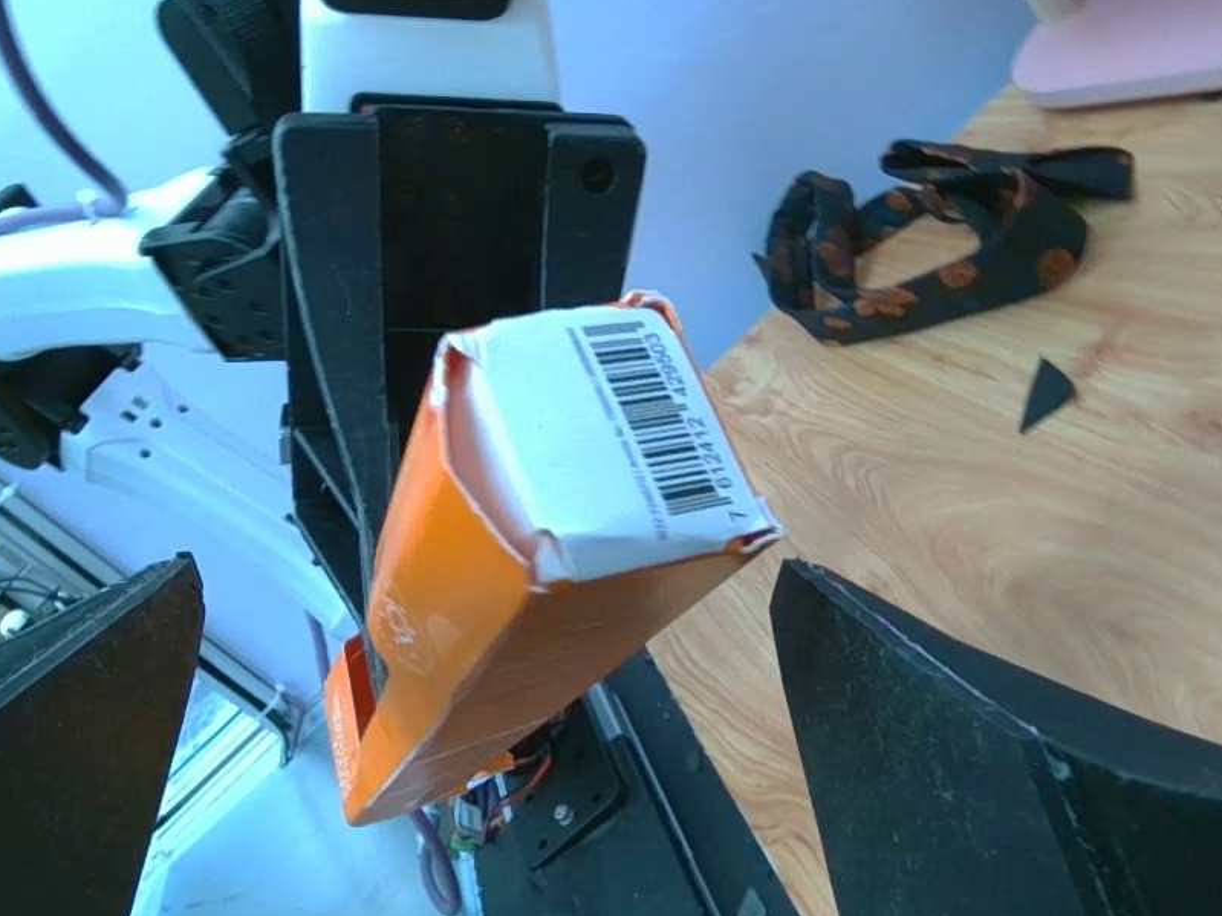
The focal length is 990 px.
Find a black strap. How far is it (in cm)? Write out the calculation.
Location: (997, 191)
Endpoints: (765, 275), (1132, 172)
Size in the image = sqrt((1132 - 765)^2 + (275 - 172)^2) = 381 px
Physical size: about 24.1 cm
Depth = focal length * physical size / size in the image = 990 * 24.1 / 381 = 62.6 cm
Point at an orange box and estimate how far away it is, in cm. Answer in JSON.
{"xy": [577, 509], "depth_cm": 10.6}
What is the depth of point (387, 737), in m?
0.180
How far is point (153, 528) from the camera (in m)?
0.847
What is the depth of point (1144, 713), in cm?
35.9
